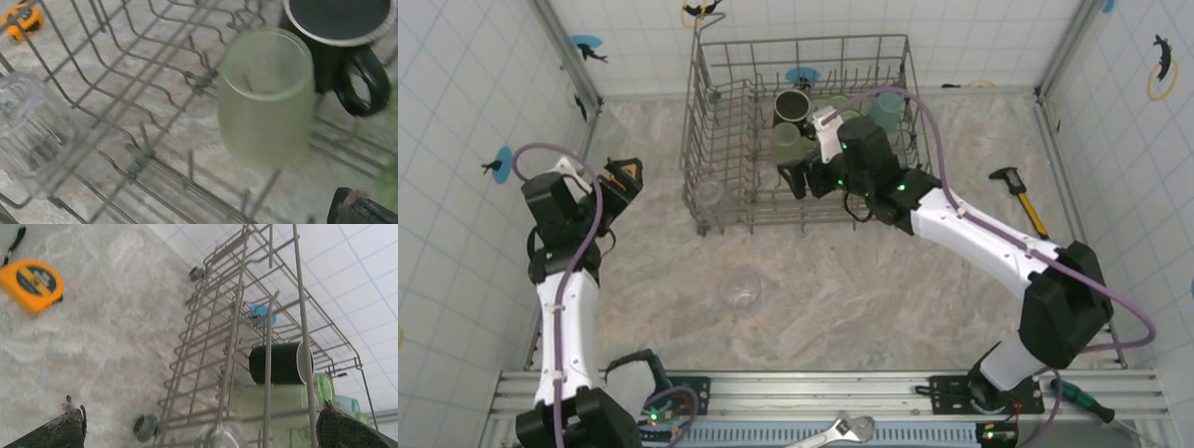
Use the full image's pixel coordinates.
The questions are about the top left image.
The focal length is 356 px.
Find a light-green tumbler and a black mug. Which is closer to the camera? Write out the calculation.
Light-green tumbler: pixel (265, 97), depth ~ 22.2 cm
Black mug: pixel (336, 11), depth ~ 26.9 cm
Comparison: 22.2 < 26.9
Closer to the camera: light-green tumbler
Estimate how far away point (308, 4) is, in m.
0.27
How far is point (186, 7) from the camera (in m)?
0.50
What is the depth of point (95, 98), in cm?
43.5
